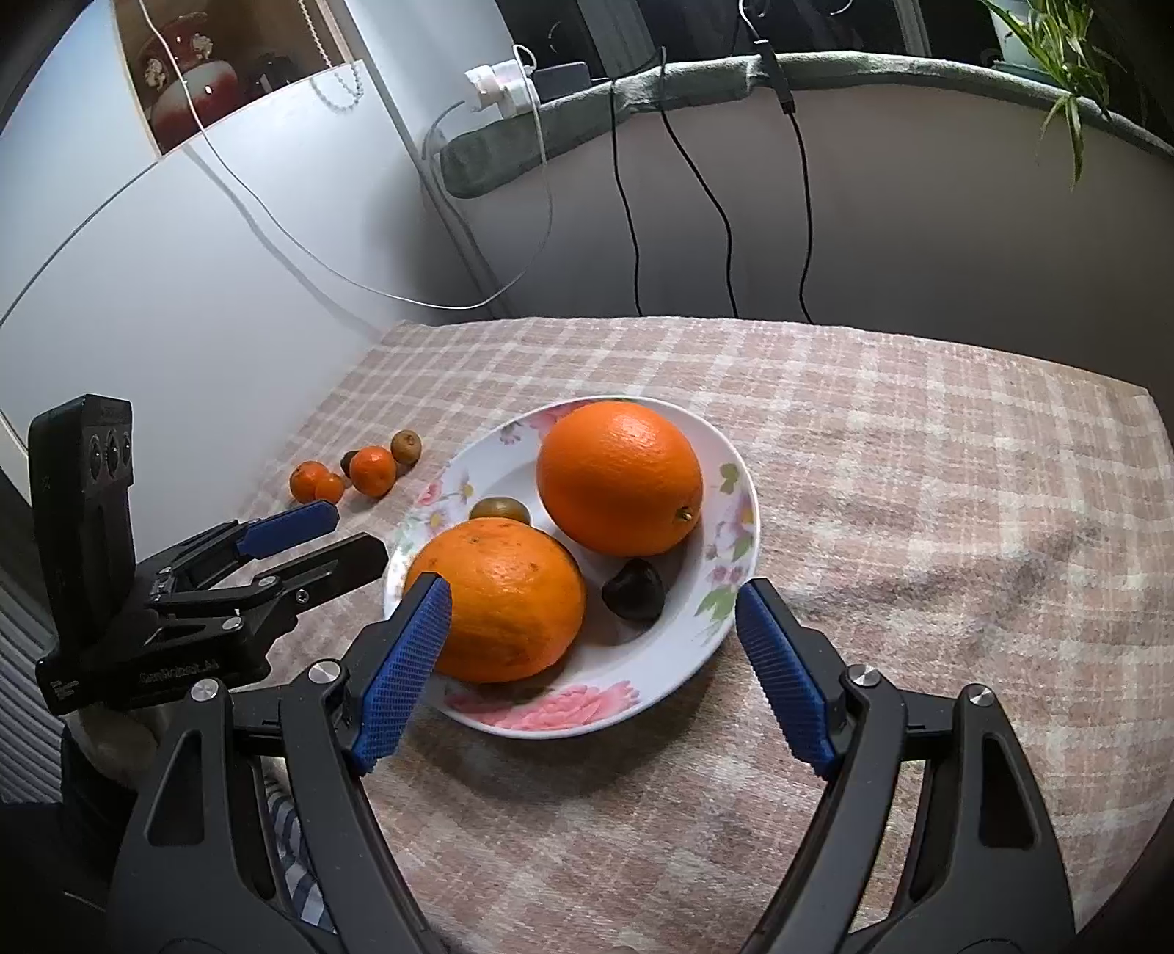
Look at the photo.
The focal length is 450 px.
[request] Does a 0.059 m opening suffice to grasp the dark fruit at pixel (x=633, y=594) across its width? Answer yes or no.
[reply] yes
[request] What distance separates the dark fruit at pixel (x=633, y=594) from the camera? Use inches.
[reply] 6.8 in or so.
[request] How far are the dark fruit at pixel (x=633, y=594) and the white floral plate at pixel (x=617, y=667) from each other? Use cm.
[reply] Best guess: 3.0 cm.
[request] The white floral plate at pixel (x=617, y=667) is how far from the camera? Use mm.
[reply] Maybe 159 mm.
